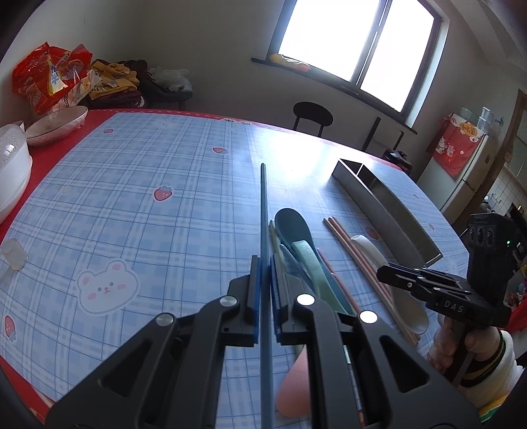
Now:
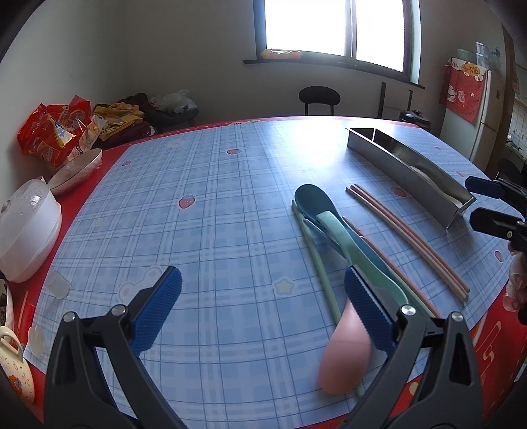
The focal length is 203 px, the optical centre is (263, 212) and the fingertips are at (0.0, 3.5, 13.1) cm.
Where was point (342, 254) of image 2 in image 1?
[312, 287]
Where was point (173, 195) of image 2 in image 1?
[150, 182]
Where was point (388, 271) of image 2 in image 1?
[350, 310]
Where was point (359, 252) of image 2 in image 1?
[329, 289]
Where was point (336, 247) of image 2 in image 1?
[307, 280]
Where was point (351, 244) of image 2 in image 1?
[323, 280]
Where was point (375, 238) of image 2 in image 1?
[343, 276]
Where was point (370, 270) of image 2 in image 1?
[335, 308]
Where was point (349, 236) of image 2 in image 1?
[322, 272]
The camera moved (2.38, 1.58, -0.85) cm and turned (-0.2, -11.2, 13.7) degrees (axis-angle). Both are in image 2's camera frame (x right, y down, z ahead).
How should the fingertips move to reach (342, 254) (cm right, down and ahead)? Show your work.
Same point in image 1: (312, 287)
Lens distortion: small
Without the rotation = (312, 287) rotated by (0.2, 11.2, -13.7) degrees = (374, 272)
Parallax in x = 374 - 342 = 32 px
Pixels from centre = 374 - 263 = 111 px
Depth = (focal length × move right - pixels from centre × move ahead) / parallax = (203 × 2.38 - 111 × (-0.85)) / 32 = (483.14 - (-94.35)) / 32 = 577.49 / 32 = 18.0 cm
Right of the camera ≈ 7.5 cm
Down from the camera ≈ 4.0 cm
Offset = (right, down, depth) - fingertips = (7.5, 4.0, 18.0) - (0.0, 3.5, 13.1) = (7.5, 0.5, 4.9) cm
Between the fingers? no
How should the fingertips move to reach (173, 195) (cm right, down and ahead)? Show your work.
Same point in image 1: (150, 182)
Lens distortion: too large to triangulate
Estimated depth ≈ 28.4 cm
Right of the camera ≈ -13.5 cm
Down from the camera ≈ -2.5 cm
Offset = (right, down, depth) - fingertips = (-13.5, -2.5, 28.4) - (0.0, 3.5, 13.1) = (-13.5, -6.0, 15.3) cm
Between the fingers? no
